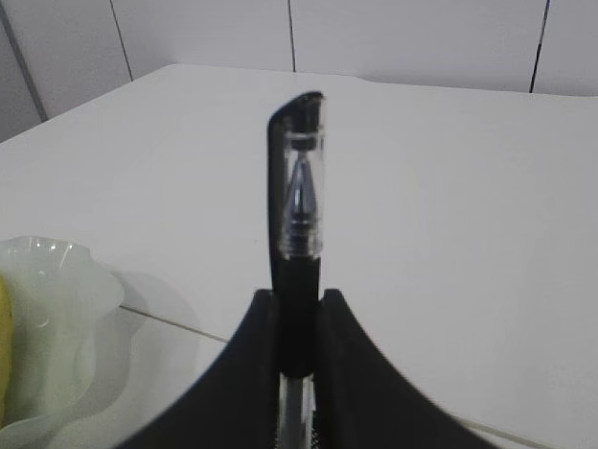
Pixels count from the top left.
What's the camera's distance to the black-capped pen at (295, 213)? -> 0.107 m
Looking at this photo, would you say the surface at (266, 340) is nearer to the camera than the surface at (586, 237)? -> yes
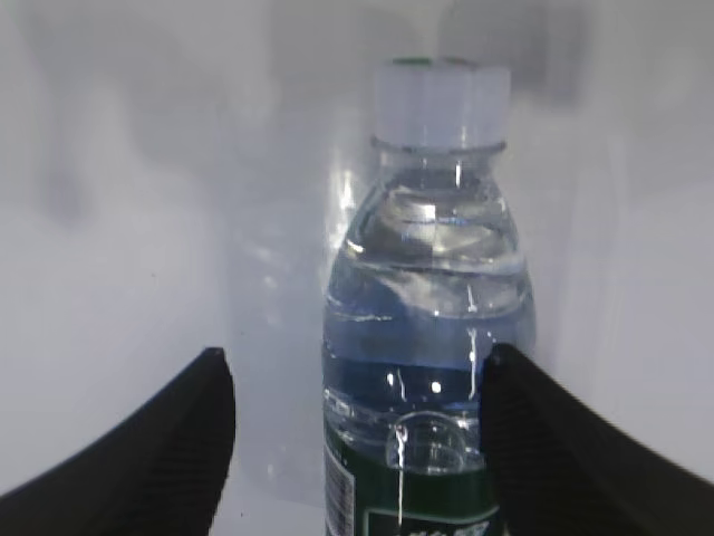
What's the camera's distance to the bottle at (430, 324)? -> 0.143 m
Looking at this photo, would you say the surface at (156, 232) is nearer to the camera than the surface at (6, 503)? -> no
